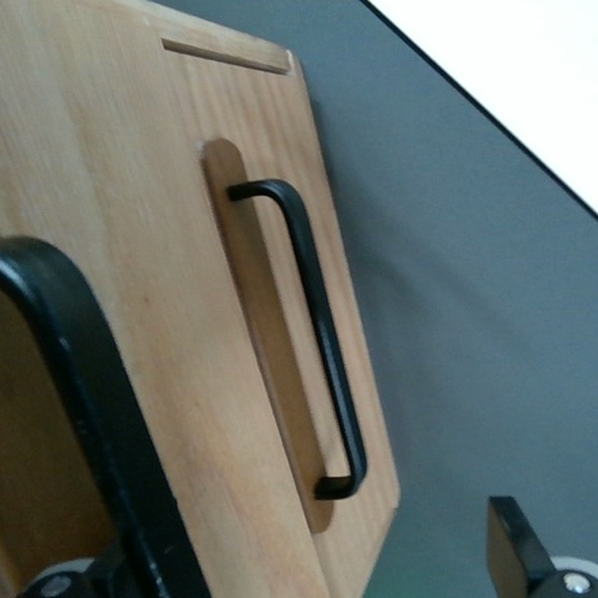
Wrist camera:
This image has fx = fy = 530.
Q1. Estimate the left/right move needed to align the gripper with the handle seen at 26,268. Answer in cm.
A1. left: 6.0 cm

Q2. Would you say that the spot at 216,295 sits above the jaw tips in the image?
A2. yes

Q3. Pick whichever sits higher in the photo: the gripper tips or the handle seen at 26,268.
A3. the handle seen at 26,268

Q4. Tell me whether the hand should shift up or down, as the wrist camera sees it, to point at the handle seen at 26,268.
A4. up

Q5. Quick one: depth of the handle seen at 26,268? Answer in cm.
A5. roughly 10.8 cm

